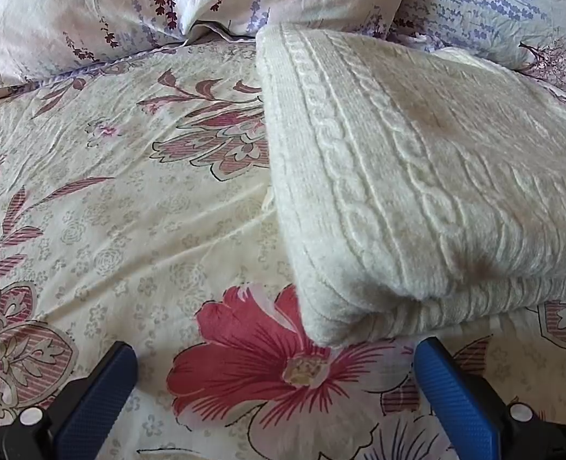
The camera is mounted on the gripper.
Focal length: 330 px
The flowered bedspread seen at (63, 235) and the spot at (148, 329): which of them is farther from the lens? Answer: the flowered bedspread seen at (63, 235)
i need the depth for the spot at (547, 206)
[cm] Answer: 8.8 centimetres
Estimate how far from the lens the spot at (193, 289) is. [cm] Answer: 12.1 centimetres
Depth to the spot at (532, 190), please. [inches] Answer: 3.6 inches
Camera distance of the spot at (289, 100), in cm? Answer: 12.3 centimetres
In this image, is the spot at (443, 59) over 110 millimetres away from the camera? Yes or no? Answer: yes
